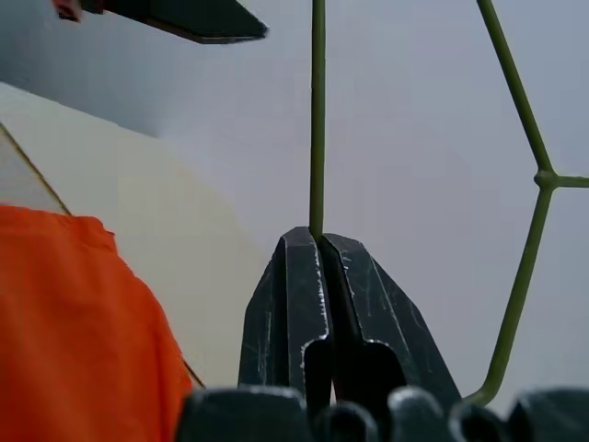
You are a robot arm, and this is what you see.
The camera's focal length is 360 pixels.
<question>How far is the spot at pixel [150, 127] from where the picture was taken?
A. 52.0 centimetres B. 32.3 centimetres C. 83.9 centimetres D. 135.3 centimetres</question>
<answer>C.</answer>
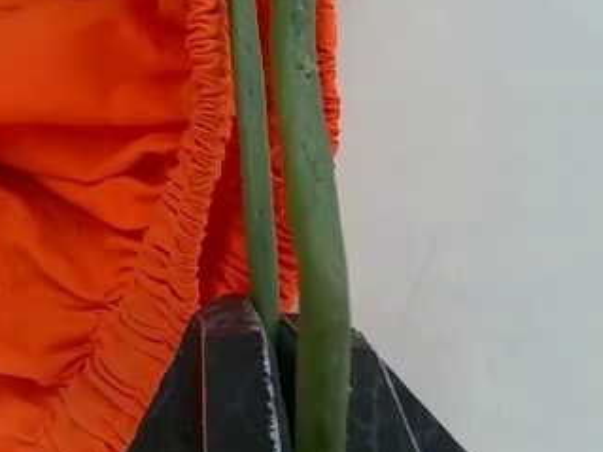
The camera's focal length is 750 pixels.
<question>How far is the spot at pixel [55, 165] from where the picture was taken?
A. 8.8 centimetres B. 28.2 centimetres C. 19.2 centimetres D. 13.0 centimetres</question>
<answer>D.</answer>
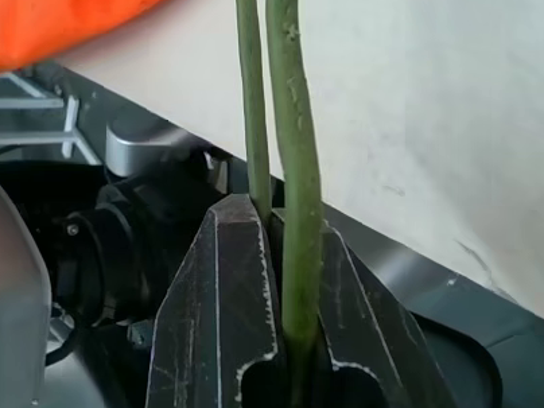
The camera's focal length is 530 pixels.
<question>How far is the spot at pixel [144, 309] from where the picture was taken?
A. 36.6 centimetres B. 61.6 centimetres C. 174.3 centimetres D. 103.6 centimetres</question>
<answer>A.</answer>
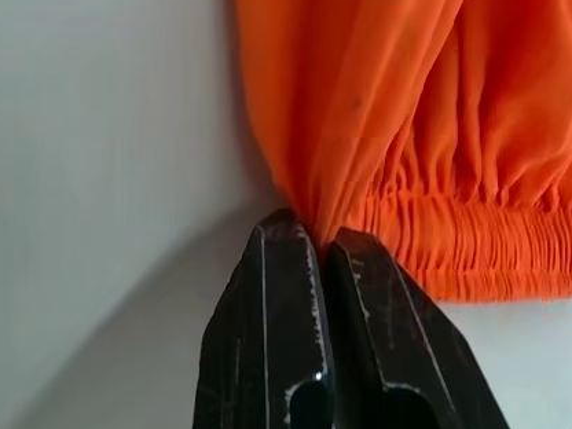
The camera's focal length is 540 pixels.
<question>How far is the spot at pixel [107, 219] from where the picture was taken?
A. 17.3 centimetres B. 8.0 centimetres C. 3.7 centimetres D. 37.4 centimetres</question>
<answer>B.</answer>
